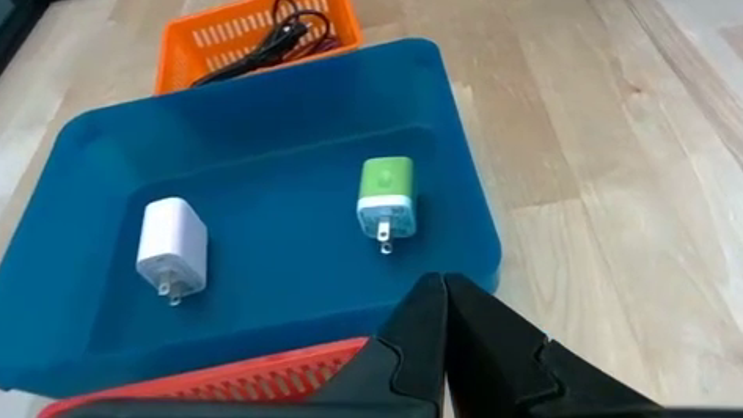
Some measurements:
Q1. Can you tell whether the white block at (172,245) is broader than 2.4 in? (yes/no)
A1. no

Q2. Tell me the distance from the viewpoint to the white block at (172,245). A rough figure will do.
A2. 0.28 m

